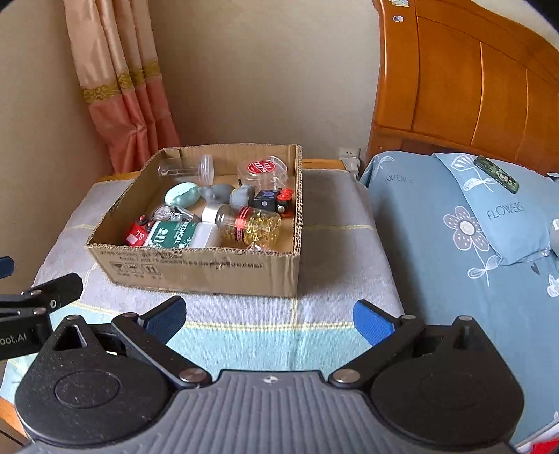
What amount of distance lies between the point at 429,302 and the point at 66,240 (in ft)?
2.192

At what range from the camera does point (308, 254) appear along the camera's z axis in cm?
34.4

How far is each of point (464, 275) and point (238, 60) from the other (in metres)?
0.936

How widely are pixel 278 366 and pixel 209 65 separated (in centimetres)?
95.5

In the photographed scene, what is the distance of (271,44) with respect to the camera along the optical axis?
2.319 feet

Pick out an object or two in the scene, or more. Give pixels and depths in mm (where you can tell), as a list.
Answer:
- open cardboard box [210, 272]: 268 mm
- green-and-white medical bottle [178, 234]: 294 mm
- wall socket [349, 154]: 987 mm
- wooden headboard [472, 87]

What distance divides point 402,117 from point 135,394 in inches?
33.67

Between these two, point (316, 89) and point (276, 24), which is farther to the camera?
point (316, 89)

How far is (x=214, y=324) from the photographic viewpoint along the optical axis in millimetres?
278

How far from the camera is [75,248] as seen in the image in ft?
1.174

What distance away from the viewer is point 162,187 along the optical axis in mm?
437

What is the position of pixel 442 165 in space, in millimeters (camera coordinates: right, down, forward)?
(548, -239, 672)

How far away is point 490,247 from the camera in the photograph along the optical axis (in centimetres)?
45.2

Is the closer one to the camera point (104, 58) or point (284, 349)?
point (284, 349)

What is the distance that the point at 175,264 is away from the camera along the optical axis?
263mm

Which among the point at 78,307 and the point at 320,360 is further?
the point at 78,307

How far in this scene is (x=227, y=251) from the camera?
24.2cm

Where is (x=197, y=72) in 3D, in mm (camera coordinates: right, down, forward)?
(-269, -621, 789)
